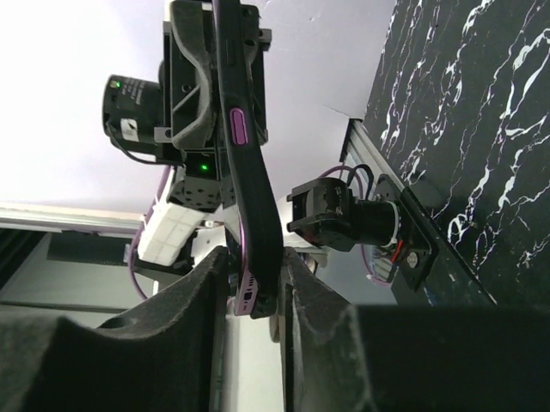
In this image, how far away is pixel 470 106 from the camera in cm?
38.7

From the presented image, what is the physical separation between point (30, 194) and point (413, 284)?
0.81 metres

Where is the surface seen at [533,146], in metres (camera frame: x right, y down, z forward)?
(0.209, -0.048, 0.301)

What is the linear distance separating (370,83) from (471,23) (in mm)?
332

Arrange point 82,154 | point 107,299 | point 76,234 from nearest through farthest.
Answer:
1. point 82,154
2. point 76,234
3. point 107,299

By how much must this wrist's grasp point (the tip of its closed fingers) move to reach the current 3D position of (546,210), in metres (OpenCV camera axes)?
(0.215, -0.016, 0.133)

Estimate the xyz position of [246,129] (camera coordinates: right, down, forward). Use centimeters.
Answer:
(-1.0, -2.8, 13.5)

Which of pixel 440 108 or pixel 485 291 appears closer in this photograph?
pixel 485 291

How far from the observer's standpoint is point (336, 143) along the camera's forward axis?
793 mm

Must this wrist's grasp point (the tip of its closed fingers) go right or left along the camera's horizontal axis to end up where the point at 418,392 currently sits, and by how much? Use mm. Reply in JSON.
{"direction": "right", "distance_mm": 22}

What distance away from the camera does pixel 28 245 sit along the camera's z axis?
3491 mm

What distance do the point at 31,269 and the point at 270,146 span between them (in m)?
3.44

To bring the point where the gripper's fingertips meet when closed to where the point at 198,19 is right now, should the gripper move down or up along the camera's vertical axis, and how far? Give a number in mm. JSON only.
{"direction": "up", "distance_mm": 136}

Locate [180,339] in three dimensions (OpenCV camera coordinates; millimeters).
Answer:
(-19, 28, 76)

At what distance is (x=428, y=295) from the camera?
43.2 centimetres

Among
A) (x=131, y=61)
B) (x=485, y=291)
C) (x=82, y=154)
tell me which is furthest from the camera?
(x=82, y=154)

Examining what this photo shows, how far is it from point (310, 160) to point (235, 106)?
0.68m

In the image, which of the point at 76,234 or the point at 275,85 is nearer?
the point at 275,85

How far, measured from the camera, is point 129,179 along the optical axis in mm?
806

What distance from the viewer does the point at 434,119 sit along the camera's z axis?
456 millimetres

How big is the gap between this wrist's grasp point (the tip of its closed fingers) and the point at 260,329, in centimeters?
258.4

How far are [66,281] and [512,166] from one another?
3684mm

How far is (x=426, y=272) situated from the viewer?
17.29 inches

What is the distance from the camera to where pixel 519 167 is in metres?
0.31

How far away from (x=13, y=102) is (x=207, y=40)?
66.9 centimetres

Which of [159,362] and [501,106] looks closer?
[159,362]

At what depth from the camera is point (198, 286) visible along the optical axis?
10.1 centimetres
